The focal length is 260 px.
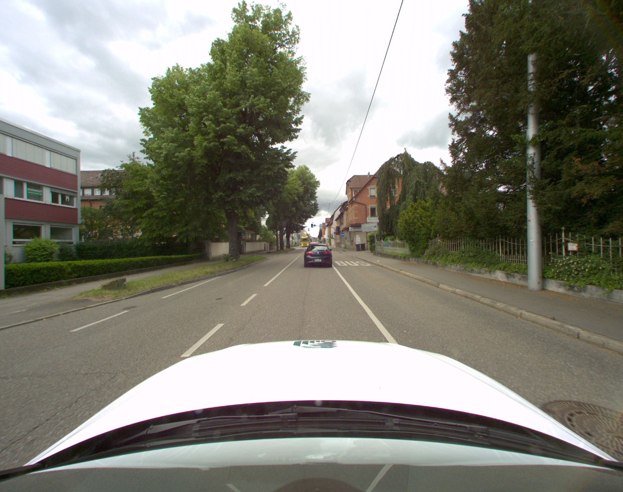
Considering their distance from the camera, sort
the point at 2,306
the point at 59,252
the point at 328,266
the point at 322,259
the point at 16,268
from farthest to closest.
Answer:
the point at 59,252 > the point at 328,266 > the point at 322,259 > the point at 16,268 > the point at 2,306

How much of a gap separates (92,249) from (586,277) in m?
31.7

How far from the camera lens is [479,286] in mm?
7828

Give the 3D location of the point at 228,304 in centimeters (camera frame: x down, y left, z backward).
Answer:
(151, 217, -696)

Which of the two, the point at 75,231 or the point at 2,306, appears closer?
the point at 2,306

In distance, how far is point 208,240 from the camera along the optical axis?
24.4 meters

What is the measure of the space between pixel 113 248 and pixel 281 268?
59.2 feet

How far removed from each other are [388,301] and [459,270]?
6.24 metres

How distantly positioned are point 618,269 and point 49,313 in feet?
43.9

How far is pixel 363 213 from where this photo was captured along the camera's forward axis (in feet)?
129

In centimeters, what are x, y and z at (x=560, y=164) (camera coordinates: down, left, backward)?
(-190, -588, -618)

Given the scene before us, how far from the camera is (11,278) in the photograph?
8648 mm

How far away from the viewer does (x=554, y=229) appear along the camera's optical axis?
714cm

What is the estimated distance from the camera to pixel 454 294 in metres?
7.60

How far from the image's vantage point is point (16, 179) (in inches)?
758

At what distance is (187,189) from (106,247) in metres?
12.3

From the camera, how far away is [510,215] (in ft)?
25.3

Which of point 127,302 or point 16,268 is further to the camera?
point 16,268

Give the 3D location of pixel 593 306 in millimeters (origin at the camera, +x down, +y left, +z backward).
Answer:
(1181, -5628, -5287)

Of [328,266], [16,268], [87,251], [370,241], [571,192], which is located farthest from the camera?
[370,241]

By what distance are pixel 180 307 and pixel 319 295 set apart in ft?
12.2

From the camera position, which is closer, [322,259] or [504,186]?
[504,186]

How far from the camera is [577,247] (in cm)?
627
